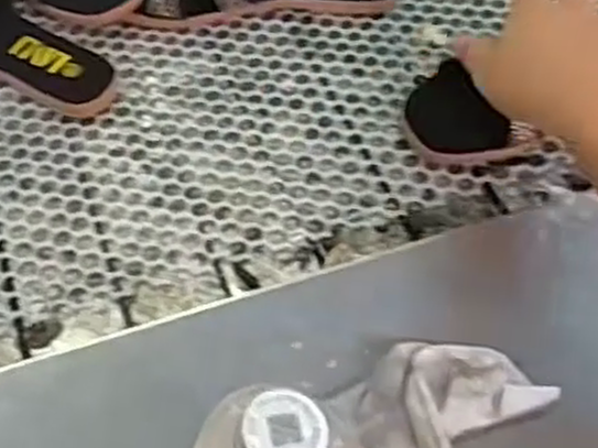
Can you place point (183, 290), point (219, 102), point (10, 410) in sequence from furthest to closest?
point (219, 102)
point (183, 290)
point (10, 410)

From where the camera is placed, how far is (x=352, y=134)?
0.630 metres

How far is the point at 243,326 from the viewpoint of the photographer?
1.651ft

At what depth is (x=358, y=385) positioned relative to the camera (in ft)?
1.601

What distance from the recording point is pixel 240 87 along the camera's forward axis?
644 millimetres

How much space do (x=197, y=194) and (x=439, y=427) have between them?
0.706 feet

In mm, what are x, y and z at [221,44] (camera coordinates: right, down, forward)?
(-59, -140, 666)

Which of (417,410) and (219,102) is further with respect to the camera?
(219,102)

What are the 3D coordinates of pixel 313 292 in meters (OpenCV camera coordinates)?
(0.007, 0.040, 0.527)

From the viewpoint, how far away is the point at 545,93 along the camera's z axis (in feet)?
1.614

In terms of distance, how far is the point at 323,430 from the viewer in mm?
303

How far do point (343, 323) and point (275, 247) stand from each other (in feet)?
0.265

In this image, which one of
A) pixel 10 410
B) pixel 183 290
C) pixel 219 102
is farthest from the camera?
pixel 219 102

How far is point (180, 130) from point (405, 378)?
0.794 ft

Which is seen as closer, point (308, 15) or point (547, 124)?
point (547, 124)

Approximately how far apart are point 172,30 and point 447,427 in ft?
1.187

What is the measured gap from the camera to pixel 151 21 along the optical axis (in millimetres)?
658

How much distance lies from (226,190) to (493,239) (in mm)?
172

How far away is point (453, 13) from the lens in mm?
704

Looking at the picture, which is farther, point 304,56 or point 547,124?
point 304,56

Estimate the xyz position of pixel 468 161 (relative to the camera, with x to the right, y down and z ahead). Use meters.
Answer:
(0.114, -0.044, 0.623)

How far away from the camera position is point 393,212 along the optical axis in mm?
602

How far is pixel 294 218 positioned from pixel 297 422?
0.963 feet
